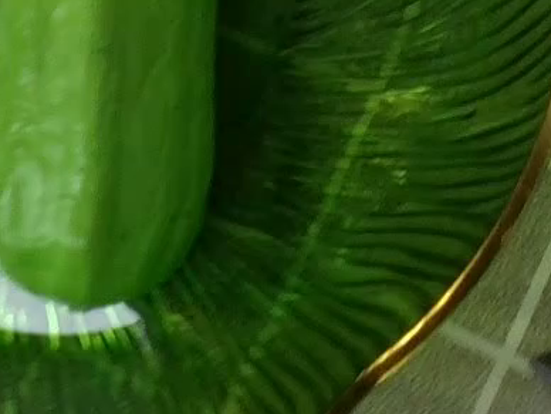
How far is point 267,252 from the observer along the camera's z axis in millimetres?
275

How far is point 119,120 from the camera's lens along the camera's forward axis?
0.248 meters

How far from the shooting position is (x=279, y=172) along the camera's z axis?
27.8 centimetres

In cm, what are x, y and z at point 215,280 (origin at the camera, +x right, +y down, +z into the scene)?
(-1.3, 1.6, 27.7)

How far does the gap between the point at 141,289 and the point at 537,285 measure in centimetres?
8.4

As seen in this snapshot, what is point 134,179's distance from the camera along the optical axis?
0.250 meters

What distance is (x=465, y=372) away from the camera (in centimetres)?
28.0

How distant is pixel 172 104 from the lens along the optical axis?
0.257 meters

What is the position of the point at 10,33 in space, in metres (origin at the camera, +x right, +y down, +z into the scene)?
(-0.053, -0.035, 0.256)

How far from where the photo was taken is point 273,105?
0.923 ft

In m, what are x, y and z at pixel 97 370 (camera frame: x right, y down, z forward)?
(-0.038, 0.035, 0.276)

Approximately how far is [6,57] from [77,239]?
0.041 metres

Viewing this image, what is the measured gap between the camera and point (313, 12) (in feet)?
0.927

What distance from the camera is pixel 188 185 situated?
0.855ft

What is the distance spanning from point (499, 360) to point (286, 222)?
54mm
